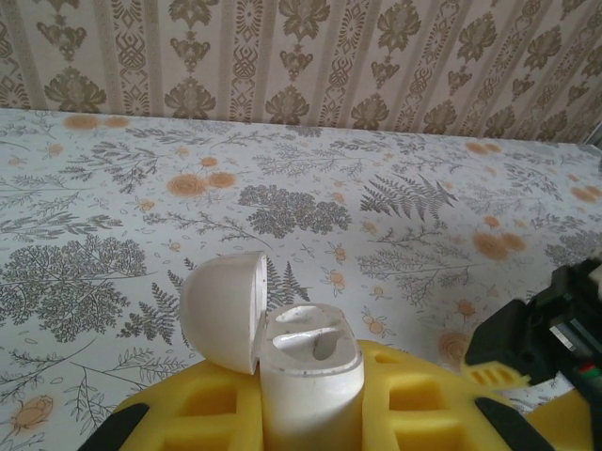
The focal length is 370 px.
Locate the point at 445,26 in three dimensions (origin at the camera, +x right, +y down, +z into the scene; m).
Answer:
(0.209, -0.295, 0.536)

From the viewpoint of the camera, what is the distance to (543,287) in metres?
0.407

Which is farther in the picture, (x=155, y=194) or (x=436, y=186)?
(x=436, y=186)

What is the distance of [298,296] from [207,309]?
271 mm

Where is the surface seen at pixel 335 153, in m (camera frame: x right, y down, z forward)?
(0.045, -0.106, 0.535)

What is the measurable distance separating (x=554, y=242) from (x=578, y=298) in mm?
334

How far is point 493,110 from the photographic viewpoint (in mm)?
671

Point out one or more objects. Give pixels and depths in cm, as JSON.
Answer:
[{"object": "white charging case", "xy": [305, 375], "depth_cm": 6.2}]

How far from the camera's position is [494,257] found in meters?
0.430

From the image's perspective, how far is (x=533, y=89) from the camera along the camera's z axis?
663mm

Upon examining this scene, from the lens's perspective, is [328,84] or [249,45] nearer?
[249,45]

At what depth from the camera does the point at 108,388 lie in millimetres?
246

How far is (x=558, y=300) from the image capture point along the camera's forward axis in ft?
0.644

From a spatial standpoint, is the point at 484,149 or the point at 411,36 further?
the point at 484,149

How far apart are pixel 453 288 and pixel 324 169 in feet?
0.735

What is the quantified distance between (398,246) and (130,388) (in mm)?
291

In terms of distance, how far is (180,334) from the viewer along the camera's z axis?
284mm

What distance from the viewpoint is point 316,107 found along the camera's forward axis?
571 millimetres
